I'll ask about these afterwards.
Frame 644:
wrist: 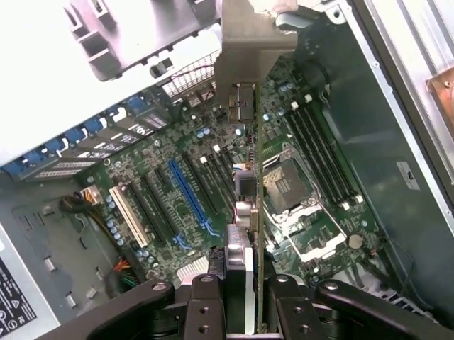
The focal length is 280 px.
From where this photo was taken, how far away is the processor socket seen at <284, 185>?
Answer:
0.373 meters.
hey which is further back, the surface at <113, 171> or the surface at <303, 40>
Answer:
The surface at <113, 171>.
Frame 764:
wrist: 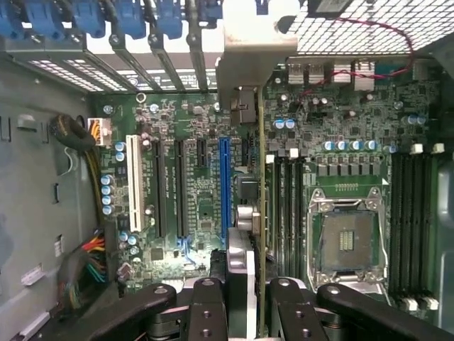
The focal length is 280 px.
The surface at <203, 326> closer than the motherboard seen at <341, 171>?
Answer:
yep
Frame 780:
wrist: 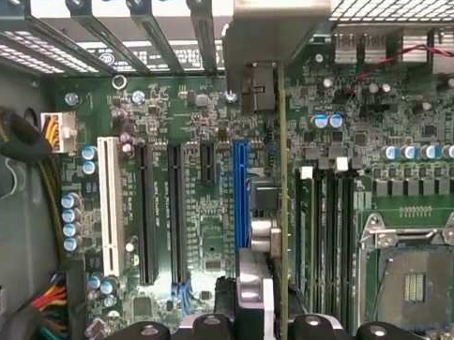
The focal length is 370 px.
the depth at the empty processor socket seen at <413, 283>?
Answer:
Depth: 0.243 meters.
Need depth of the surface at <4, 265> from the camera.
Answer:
0.189 meters or so.
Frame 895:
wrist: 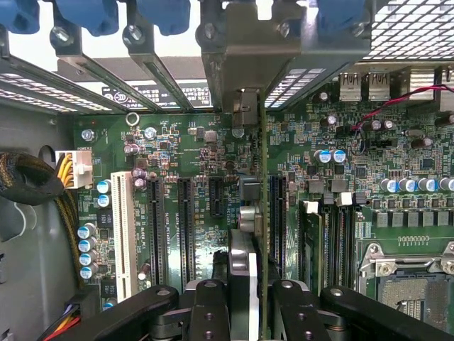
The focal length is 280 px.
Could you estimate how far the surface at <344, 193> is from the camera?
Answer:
About 0.173 meters from the camera.
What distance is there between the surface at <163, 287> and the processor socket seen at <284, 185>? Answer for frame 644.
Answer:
Around 0.291 meters, point to point.
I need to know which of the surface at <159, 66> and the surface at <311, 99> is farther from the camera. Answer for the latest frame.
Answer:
The surface at <311, 99> is the more distant one.
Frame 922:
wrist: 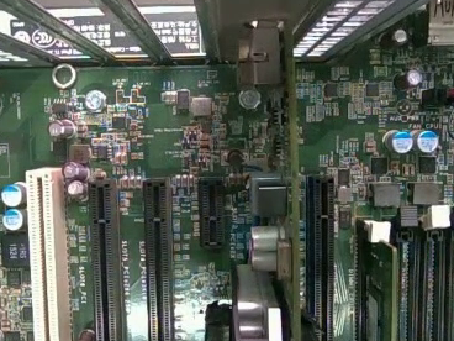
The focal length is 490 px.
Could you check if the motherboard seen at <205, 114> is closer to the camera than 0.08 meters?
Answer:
nope
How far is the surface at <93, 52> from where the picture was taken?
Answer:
Looks like 0.160 meters.
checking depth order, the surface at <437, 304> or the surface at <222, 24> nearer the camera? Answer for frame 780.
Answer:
I'd say the surface at <222, 24>.
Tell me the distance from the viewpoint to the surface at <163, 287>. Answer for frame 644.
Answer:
I'd estimate 0.100 meters.
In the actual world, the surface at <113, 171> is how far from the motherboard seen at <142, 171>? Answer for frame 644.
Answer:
Roughly 0.039 meters in a straight line.
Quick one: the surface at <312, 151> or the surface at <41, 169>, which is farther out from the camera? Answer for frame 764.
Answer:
The surface at <312, 151>, I'd say.
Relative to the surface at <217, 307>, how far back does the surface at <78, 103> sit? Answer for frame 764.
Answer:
0.147 meters more distance.
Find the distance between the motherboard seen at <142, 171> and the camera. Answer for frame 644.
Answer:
It's roughly 0.368 meters from the lens.
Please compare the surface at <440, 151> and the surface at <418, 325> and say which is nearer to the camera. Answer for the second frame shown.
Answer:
The surface at <418, 325> is closest.
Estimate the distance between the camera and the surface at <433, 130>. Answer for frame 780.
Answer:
That's 0.235 meters.
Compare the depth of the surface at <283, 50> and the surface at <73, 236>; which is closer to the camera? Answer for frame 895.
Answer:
Looks like the surface at <283, 50>.
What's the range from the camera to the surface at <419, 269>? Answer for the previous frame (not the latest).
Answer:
Maybe 0.193 meters.
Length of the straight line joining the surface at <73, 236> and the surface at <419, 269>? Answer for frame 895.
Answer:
It comes to 0.239 meters.
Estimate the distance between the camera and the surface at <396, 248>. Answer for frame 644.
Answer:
That's 0.365 meters.
